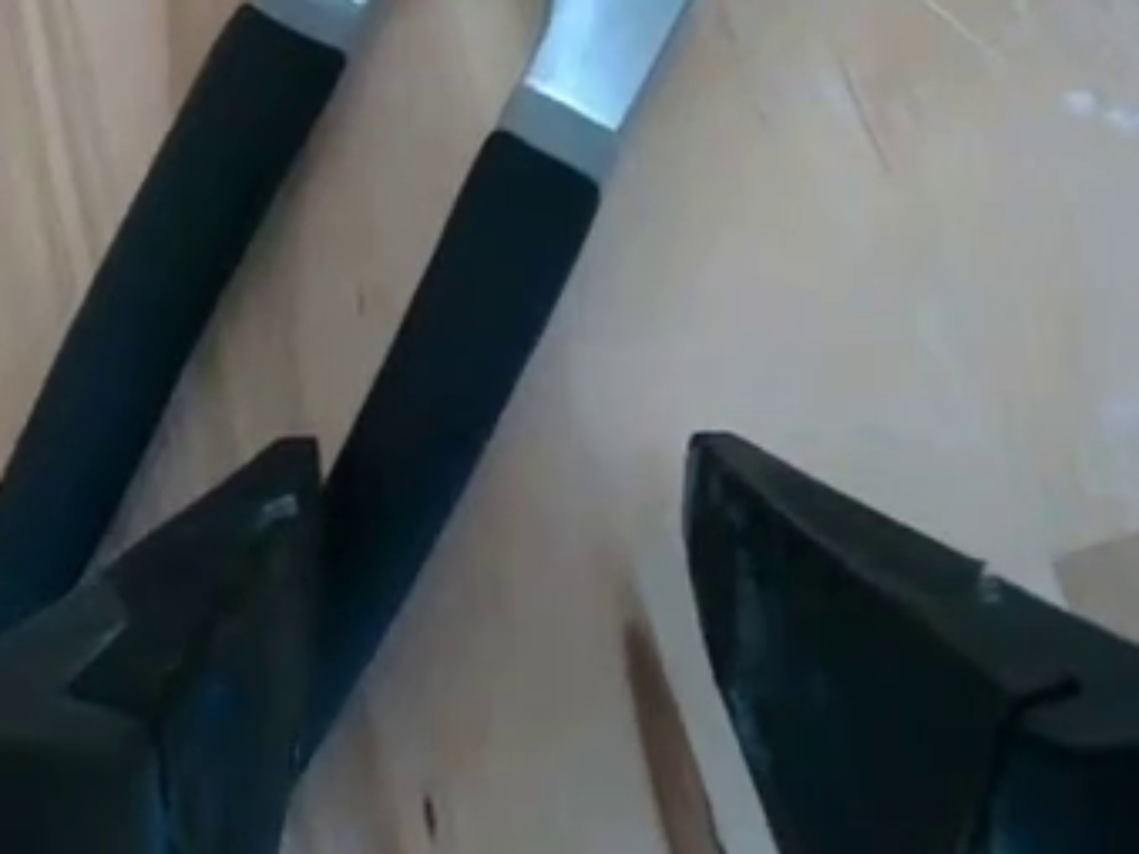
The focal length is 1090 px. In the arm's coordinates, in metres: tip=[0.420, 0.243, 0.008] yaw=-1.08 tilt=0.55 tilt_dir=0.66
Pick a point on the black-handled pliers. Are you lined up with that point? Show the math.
Black-handled pliers: pixel (485, 297)
Going straight down, the gripper lands at: (517, 489)
Offset right in the image ≈ -0.004 m
Offset up in the image ≈ 0.019 m
Image right, in the arm's axes = (cos(yaw), sin(yaw)) = (cos(-1.08), sin(-1.08)) = (0.471, -0.882)
Image up, in the arm's axes = (-sin(yaw), cos(yaw)) = (0.882, 0.471)
Move = offset right × image right + offset up × image up = -0.004 × (0.471, -0.882) + 0.019 × (0.882, 0.471) = (0.015, 0.012) m
Target = tip + move = (0.420, 0.243) + (0.015, 0.012) = (0.435, 0.255) m
Distance to move = √(0.015² + 0.012²) = 0.019 m
Lined up (within 0.02 m)? 0.019 < 0.02, so yes
